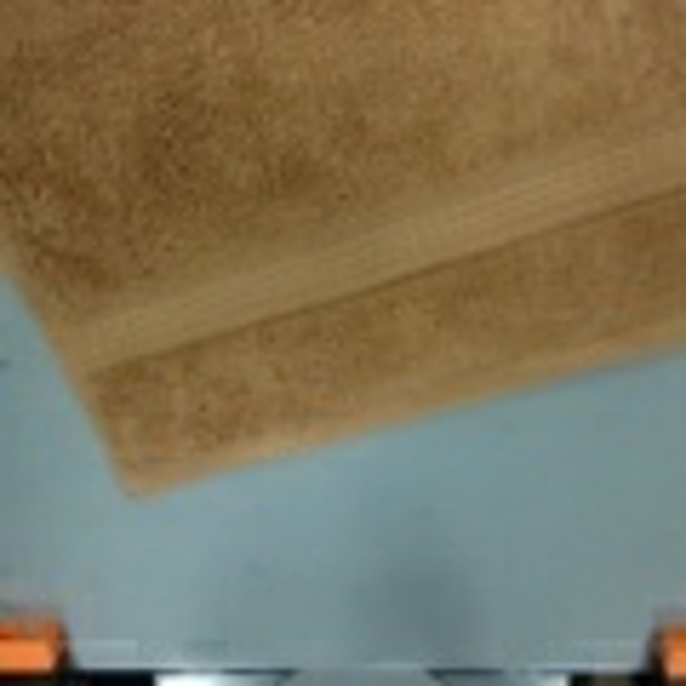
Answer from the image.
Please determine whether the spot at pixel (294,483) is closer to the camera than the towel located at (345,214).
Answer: nope
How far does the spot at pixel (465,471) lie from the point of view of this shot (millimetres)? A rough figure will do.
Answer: 354 millimetres
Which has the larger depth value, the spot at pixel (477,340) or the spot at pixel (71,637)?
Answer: the spot at pixel (71,637)
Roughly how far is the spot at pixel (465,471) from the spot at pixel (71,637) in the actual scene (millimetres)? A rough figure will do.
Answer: 191 millimetres
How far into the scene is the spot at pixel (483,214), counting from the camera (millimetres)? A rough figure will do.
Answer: 305 millimetres
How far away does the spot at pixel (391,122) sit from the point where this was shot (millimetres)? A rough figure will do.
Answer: 292 millimetres
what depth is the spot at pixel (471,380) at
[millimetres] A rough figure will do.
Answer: 331 millimetres
